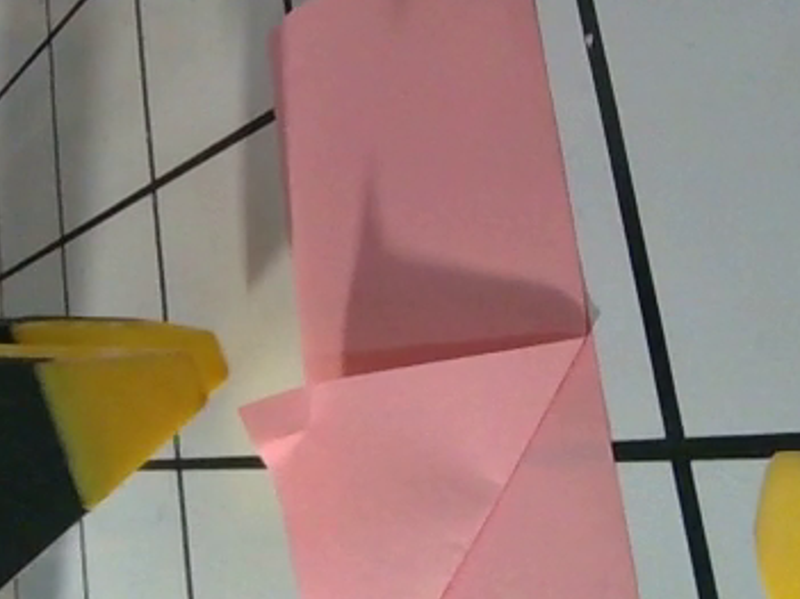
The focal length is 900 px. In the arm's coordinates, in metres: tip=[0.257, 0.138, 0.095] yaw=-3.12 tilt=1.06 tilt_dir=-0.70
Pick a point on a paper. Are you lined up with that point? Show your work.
Paper: at (441, 461)
Going straight down, the gripper lands at: (788, 433)
Gap right in the picture ≈ -0.082 m
Gap up in the picture ≈ -0.014 m
Picture right, in the arm's axes = (cos(yaw), sin(yaw)) = (cos(-3.12), sin(-3.12)) = (-1.000, -0.022)
Picture up, in the arm's axes = (-sin(yaw), cos(yaw)) = (0.022, -1.000)
Move = gap right × picture right + gap up × picture up = -0.082 × (-1.000, -0.022) + (-0.014) × (0.022, -1.000) = (0.082, 0.016) m
Goal = tip + move = (0.257, 0.138) + (0.082, 0.016) = (0.339, 0.154) m
Length of the move = √(0.082² + 0.016²) = 0.084 m
Lined up (within 0.02 m)? 0.084 ≥ 0.02, so no
